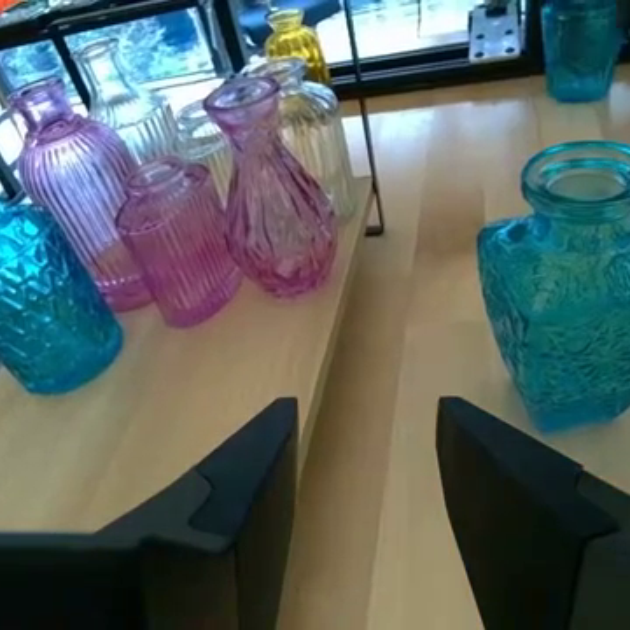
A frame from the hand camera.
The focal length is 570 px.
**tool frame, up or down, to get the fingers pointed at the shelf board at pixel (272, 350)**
Down

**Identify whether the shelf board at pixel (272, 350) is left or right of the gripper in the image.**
Left

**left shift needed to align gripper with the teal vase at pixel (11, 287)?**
Yes

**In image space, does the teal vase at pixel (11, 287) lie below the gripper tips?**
No

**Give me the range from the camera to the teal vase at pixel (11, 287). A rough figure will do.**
26cm

